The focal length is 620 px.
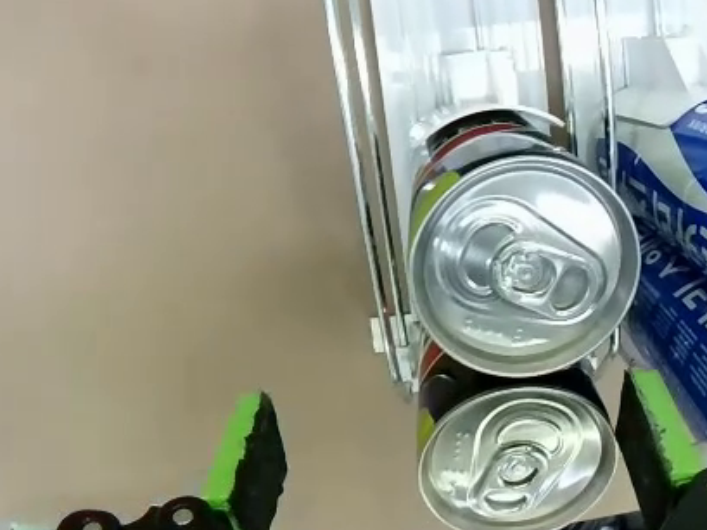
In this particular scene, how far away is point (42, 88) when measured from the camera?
0.259 metres

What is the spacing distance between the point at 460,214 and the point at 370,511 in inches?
9.49

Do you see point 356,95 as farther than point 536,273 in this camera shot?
Yes

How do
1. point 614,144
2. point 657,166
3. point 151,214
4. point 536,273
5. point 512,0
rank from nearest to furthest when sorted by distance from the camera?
point 536,273 < point 657,166 < point 614,144 < point 512,0 < point 151,214

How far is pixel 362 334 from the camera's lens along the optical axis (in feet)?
0.931

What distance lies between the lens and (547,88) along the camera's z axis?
0.233 m

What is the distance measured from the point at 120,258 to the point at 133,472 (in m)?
0.130

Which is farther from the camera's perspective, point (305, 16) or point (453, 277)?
point (305, 16)

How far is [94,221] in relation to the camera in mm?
278

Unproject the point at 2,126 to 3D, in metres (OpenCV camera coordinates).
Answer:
(-0.172, -0.065, 0.267)

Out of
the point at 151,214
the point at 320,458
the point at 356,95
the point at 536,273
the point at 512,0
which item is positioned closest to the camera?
the point at 536,273

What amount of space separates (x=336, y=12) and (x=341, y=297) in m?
0.123

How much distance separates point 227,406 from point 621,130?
22.4 cm

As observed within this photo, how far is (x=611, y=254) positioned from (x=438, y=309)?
4.0 cm

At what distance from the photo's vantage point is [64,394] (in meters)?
0.316

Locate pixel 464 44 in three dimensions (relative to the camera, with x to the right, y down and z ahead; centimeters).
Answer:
(4.2, -8.7, 23.1)

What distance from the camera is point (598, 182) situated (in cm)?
12.4

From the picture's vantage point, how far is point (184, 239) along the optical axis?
0.909 ft

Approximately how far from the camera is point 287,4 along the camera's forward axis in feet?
0.777

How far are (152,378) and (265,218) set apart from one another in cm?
10.7

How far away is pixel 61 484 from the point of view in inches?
13.46

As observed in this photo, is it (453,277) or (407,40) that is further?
(407,40)

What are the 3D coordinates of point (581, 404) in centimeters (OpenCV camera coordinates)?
(5.6, 3.5, 14.4)
